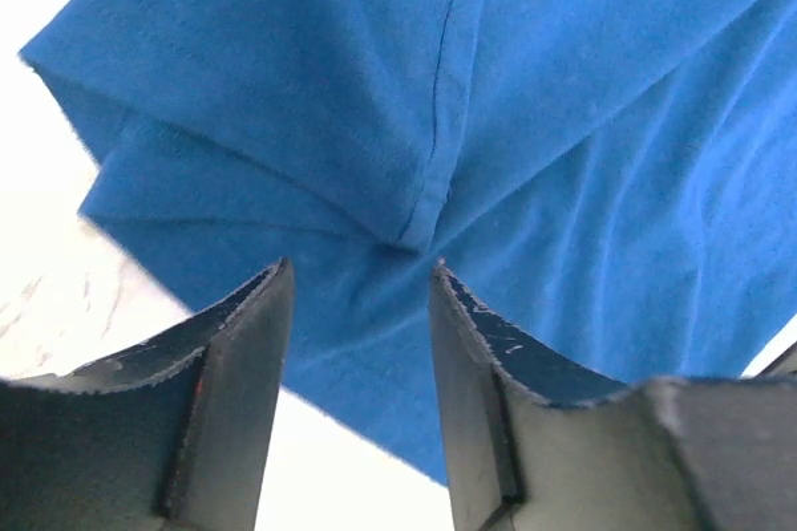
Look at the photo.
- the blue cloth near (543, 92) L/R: right
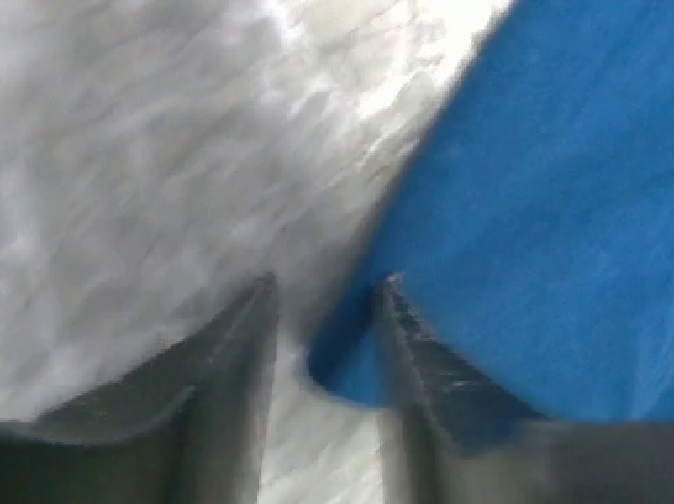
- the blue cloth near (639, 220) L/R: right
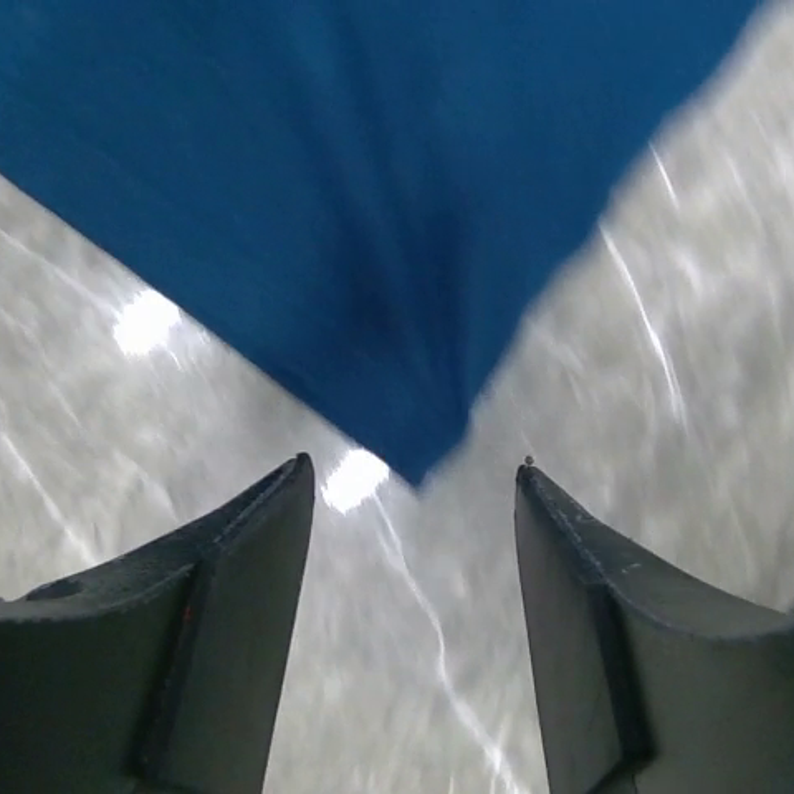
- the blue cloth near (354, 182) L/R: left
